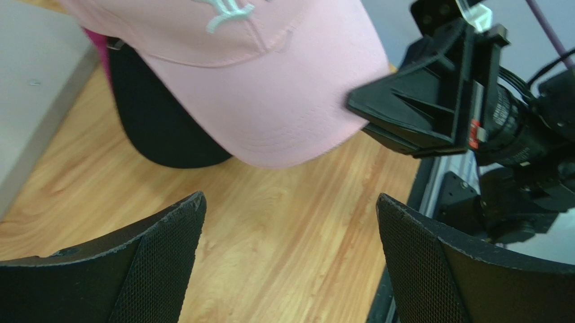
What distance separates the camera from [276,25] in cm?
17.2

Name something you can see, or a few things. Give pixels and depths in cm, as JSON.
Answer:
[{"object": "black cap", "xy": [165, 115], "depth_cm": 28.0}]

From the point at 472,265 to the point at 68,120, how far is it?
1.259 feet

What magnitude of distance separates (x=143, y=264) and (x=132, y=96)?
0.220m

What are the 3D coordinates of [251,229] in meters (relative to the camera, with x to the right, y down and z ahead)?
(-0.047, 0.077, 0.342)

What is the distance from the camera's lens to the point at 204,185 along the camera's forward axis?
0.343 meters

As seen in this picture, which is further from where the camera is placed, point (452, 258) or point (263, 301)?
point (263, 301)

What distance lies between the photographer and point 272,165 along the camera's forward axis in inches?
8.65

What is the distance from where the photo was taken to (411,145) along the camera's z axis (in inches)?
8.69

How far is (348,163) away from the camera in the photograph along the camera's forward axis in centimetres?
44.2

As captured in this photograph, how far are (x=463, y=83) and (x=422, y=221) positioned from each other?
0.497 ft

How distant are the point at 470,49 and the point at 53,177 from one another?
39.1 cm

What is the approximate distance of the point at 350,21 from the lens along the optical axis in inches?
7.62

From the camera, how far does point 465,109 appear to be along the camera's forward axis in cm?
20.3

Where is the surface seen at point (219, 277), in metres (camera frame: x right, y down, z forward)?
(-0.076, 0.120, 0.307)

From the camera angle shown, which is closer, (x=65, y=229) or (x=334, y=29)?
(x=334, y=29)

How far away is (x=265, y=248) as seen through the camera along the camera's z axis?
1.110 ft

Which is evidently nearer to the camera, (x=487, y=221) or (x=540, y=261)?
(x=540, y=261)
